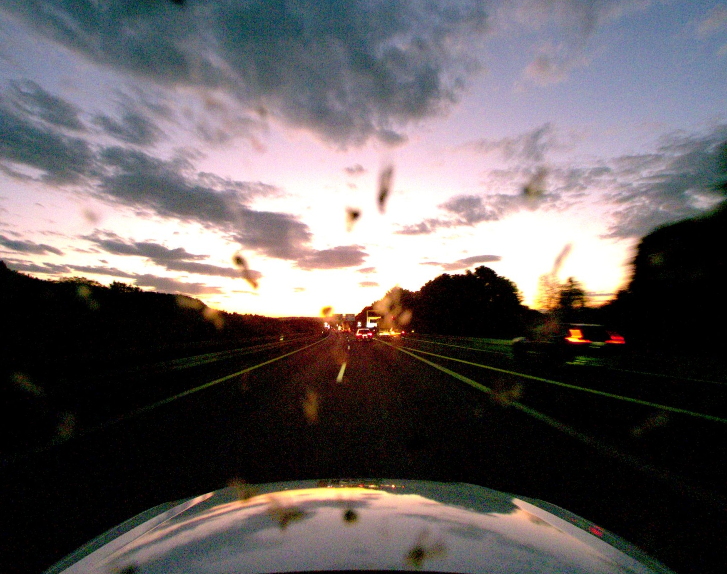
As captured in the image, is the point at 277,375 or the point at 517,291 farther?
the point at 517,291

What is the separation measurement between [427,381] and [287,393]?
4064 millimetres

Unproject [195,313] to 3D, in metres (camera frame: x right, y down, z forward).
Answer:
(-7.21, 1.11, 16.90)

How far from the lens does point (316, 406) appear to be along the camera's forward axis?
7.71 m

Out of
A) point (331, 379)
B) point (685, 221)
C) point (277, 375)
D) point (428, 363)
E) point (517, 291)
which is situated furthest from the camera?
point (517, 291)

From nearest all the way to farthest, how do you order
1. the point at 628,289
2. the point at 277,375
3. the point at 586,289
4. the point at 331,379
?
the point at 331,379 < the point at 277,375 < the point at 628,289 < the point at 586,289

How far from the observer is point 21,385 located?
6565 millimetres

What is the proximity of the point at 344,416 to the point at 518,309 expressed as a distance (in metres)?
67.7

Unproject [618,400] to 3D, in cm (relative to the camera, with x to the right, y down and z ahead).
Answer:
(499, 220, 797)

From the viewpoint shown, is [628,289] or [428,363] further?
[628,289]

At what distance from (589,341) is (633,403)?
5788 mm

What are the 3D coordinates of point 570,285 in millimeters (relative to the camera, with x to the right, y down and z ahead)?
(17859, -62, 36080)

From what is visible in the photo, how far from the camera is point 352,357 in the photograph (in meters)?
21.0

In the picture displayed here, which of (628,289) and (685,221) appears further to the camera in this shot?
(628,289)

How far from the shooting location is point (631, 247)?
79.4 ft

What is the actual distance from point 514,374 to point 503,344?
16312mm

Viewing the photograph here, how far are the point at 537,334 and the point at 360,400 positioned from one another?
10.2 m

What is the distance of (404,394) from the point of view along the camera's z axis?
9.13 m

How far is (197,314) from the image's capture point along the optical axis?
17.0 m

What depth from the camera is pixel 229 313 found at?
20.3 meters

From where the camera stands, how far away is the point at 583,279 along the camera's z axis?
3571cm

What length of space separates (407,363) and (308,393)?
8332 millimetres

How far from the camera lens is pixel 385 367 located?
49.6ft
